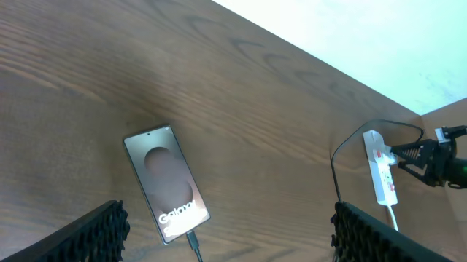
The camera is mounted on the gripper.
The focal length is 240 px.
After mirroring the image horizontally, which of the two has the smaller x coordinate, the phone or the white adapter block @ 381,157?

the white adapter block

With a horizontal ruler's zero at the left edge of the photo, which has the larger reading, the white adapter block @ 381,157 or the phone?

the white adapter block

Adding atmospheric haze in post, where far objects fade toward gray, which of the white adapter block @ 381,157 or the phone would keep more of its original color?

the phone

